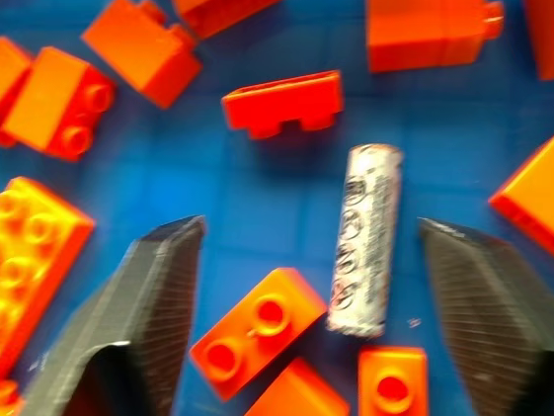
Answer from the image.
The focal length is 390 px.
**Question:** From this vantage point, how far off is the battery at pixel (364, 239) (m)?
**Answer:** 0.098 meters

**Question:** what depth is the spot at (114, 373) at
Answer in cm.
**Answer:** 6.1 centimeters

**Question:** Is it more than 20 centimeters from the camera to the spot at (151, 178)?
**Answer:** No

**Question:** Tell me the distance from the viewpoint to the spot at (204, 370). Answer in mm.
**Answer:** 97 millimeters

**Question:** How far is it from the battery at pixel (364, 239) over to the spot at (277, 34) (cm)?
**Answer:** 7.1 centimeters

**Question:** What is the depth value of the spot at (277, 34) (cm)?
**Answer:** 12.3 centimeters

